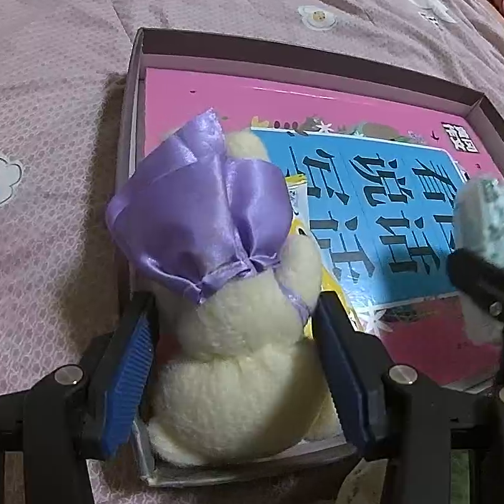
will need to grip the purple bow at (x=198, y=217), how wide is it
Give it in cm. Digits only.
4.5
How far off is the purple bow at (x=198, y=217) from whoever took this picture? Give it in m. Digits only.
0.097
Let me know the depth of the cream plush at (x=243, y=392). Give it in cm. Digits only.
9.2
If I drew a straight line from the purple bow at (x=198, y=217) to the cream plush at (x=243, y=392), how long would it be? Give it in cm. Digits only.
4.8
